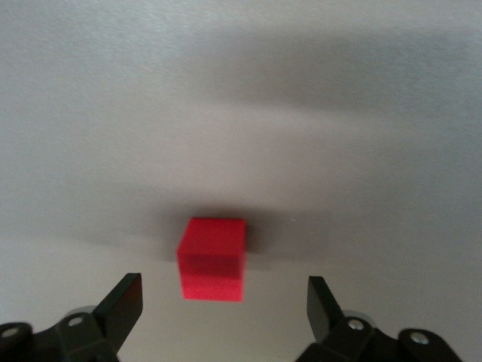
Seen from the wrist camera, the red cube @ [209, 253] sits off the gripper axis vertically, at 2.7 cm up.
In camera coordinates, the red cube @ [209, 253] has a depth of 15.3 cm.
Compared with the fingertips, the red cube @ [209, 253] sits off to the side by 0.7 cm to the left.
